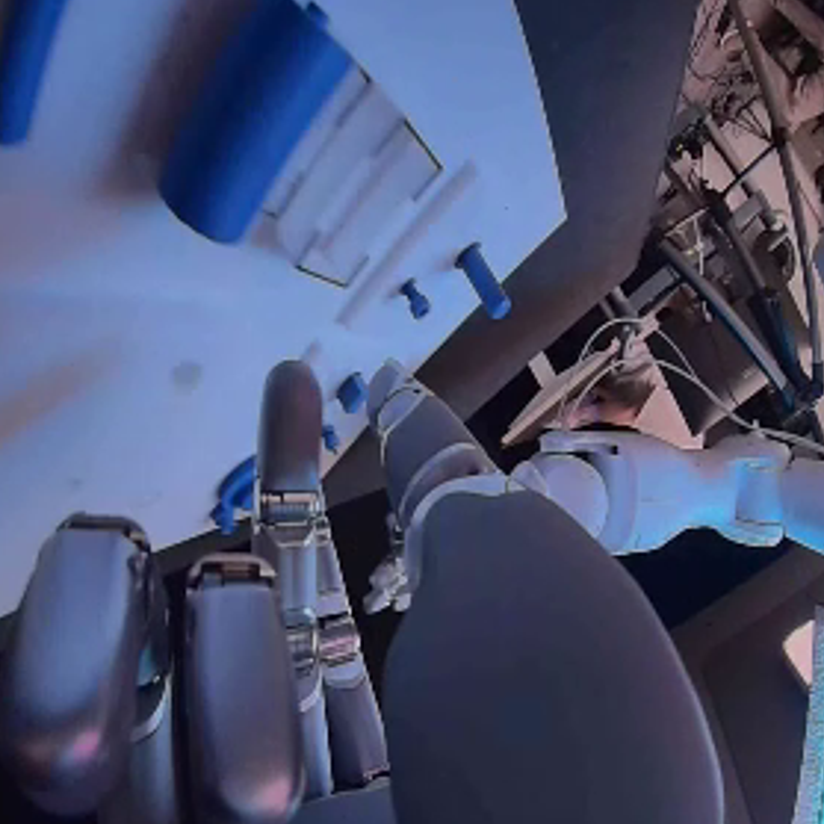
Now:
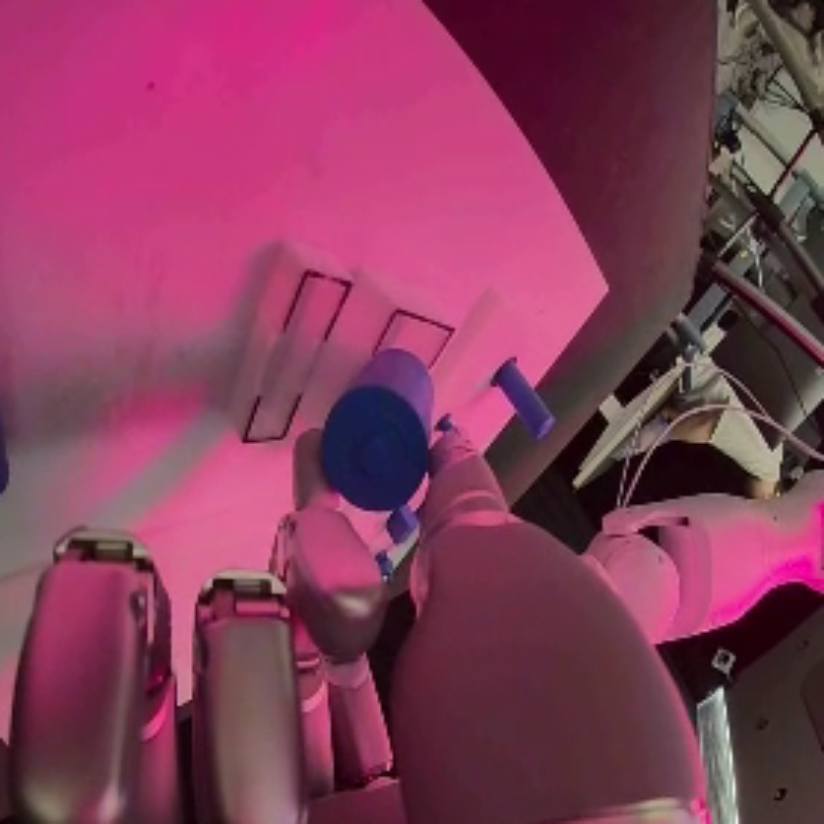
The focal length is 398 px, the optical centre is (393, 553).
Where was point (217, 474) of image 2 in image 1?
[202, 248]
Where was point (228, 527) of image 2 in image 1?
[196, 323]
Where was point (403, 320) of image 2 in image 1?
[405, 133]
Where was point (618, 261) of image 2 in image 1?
[579, 195]
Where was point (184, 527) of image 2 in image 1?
[157, 303]
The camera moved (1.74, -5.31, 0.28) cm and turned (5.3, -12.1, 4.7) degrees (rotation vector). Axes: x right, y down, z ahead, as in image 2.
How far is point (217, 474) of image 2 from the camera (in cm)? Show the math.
In image 1: (202, 248)
Lens distortion: too large to triangulate
Depth ≈ 14.9 cm
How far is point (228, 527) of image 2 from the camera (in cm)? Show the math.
In image 1: (196, 323)
Lens distortion: too large to triangulate
Depth ≈ 18.0 cm
